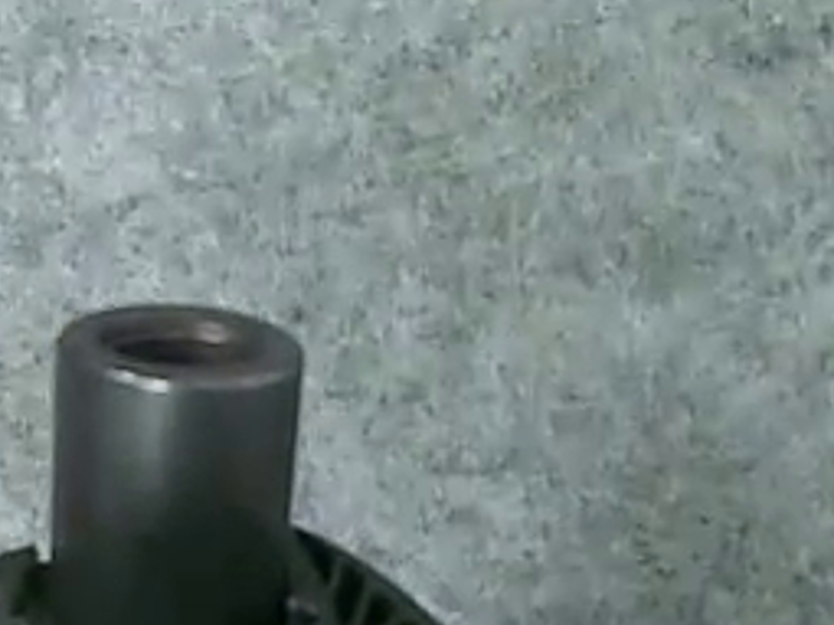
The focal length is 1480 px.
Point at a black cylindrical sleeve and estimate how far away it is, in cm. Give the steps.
Pixel: (178, 436)
Opposite edges: (51, 549), (286, 561)
Apparent span = sqrt((286 - 51)^2 + (561 - 549)^2) = 235 px
True span: about 1.9 cm
Depth = focal length * true span / apparent span = 1480 * 1.9 / 235 = 12.0 cm
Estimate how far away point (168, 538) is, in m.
0.114
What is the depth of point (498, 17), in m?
0.175
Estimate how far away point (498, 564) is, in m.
0.167
